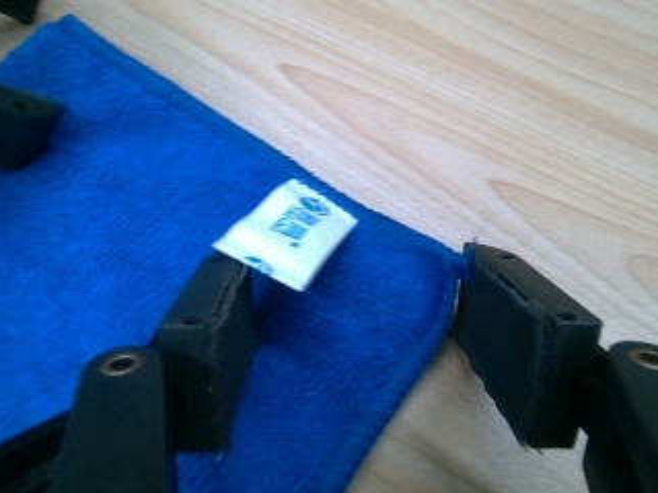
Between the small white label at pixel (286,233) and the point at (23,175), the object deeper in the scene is the point at (23,175).
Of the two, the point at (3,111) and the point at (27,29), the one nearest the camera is the point at (3,111).
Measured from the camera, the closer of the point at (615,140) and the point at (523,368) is the point at (523,368).
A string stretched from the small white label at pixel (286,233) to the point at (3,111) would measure 82 millimetres.
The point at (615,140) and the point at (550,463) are 92 millimetres apart.
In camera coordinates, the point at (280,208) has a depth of 90 millimetres.
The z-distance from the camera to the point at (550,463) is 96 millimetres.
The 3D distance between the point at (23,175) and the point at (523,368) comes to 119 millimetres.
